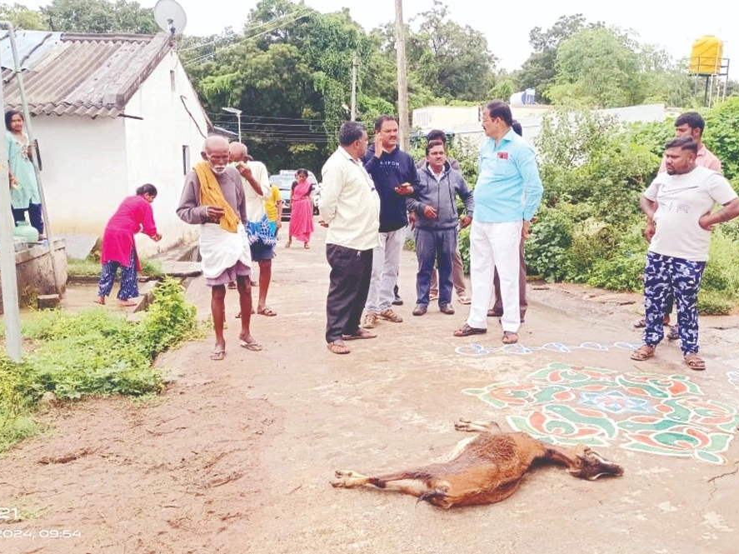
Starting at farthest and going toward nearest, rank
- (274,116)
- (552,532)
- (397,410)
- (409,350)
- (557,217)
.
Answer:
1. (274,116)
2. (557,217)
3. (409,350)
4. (397,410)
5. (552,532)

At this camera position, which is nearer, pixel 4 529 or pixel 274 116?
pixel 4 529

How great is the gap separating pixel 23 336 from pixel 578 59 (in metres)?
32.3

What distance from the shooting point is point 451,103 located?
33.4 metres

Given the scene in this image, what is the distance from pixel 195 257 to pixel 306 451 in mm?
10544

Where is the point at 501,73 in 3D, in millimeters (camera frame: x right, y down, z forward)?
(9429, -14548, 47194)

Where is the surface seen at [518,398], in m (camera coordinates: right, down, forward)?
(0.89, 0.73, 3.94)

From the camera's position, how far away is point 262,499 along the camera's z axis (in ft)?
9.33

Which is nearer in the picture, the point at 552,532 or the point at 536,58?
the point at 552,532

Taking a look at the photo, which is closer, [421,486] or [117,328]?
[421,486]

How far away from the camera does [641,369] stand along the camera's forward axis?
4.53m

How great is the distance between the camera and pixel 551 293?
26.3 ft

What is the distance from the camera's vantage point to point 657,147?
11.4 m

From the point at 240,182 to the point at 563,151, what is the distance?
5972 mm

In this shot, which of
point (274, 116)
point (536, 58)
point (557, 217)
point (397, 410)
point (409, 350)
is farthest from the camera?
point (536, 58)

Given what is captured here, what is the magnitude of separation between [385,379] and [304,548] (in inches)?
78.1

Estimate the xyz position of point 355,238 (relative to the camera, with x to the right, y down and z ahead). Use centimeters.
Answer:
(-10, -29, 507)

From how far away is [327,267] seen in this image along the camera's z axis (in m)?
10.8

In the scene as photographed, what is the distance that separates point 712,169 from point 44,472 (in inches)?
185

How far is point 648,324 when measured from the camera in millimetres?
4810

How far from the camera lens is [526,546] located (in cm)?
237

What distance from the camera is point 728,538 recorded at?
7.75 ft

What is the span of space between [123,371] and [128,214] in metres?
3.53
